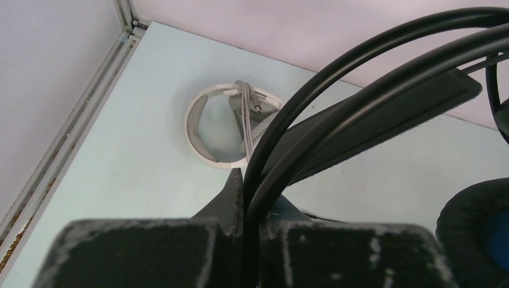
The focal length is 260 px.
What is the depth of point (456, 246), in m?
0.16
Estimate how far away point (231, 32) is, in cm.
61.7
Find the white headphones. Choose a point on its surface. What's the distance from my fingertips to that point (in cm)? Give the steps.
Where the fingertips would meet: at (252, 175), depth ≈ 14.9 cm
White headphones: at (255, 105), depth ≈ 46.1 cm
Forward = object depth − fingertip depth = 46.1 − 14.9 = 31.2 cm
Right of the fingertips ≈ 0.1 cm
Down from the fingertips ≈ -8.8 cm
Straight-line distance = √(forward² + right² + down²) = √(31.2² + 0.1² + (-8.8)²) = 32.4 cm
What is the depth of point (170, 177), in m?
0.49
